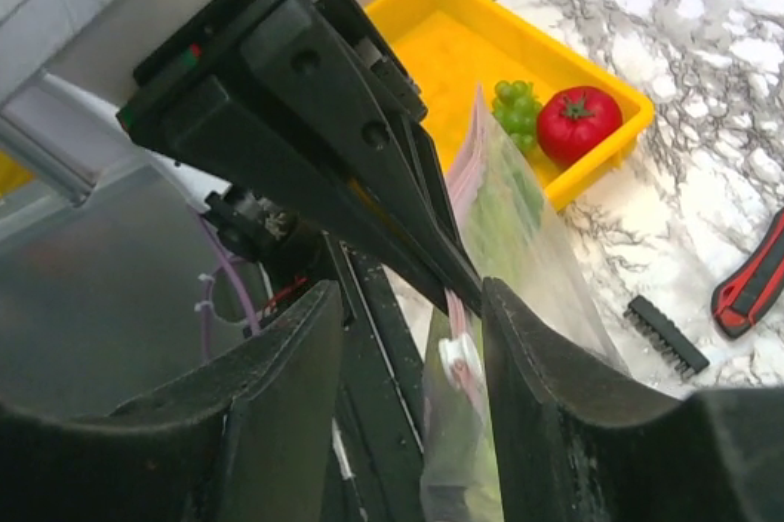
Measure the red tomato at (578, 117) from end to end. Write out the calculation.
Real span ≈ 7.8 cm
Edges: (541, 146), (609, 95)
Span in pixels = √((609 - 541)² + (146 - 95)²) = 85 px
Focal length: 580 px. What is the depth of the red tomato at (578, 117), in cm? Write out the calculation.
Distance = focal length · real span / span in pixels = 580 · 7.8 / 85 = 53.2 cm
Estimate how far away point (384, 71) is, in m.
0.20
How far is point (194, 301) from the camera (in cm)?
62.2
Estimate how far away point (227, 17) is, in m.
0.16
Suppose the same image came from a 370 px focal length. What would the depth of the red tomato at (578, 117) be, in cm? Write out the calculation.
Distance = focal length · real span / span in pixels = 370 · 7.8 / 85 = 34.0 cm
